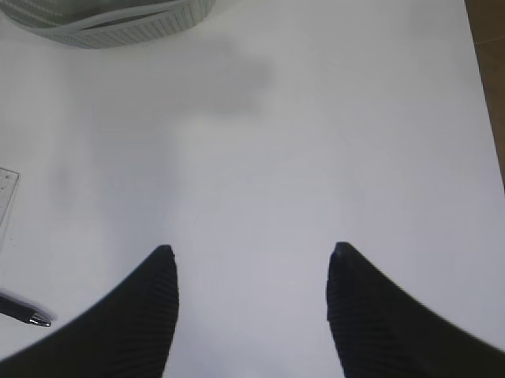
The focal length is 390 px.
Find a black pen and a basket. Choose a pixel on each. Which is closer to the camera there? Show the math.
Black pen: at (11, 309), depth ≈ 32.8 cm
Basket: at (130, 25), depth ≈ 25.0 cm
Depths: 25.0 < 32.8
Closer: basket
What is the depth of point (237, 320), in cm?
34.2
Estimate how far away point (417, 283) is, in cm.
34.3
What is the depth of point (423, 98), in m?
0.335
